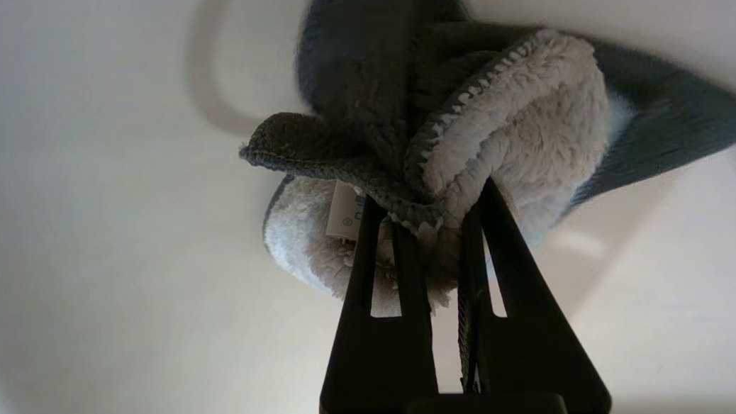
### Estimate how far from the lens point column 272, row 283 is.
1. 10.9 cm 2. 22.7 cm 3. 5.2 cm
2.

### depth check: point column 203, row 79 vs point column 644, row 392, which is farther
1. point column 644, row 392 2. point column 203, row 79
1.

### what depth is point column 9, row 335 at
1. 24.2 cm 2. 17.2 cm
1.

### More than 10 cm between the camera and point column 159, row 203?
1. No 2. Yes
2.

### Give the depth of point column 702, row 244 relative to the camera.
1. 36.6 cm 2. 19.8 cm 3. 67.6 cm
2.

